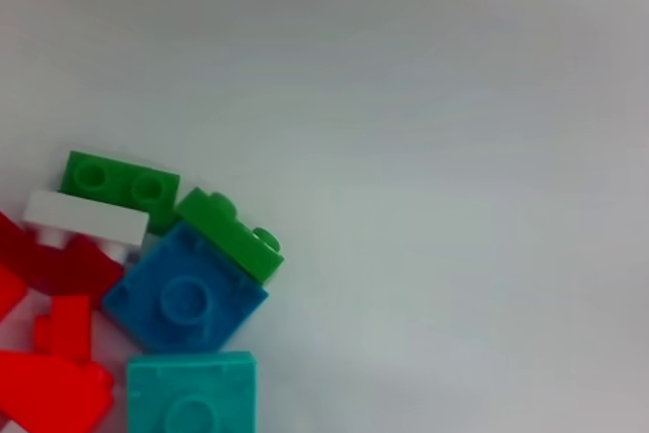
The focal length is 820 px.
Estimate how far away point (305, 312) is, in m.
0.230
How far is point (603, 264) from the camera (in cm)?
24.5
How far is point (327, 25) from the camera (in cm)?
26.1
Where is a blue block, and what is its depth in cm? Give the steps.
Position in the image: (191, 403)
Opposite edges: (128, 421), (255, 419)
Span in pixels = √((255 - 128)² + (421 - 419)²) = 127 px
Physical span ≈ 3.1 cm
Depth = focal length × physical span / span in pixels = 820 × 3.1 / 127 = 20.0 cm
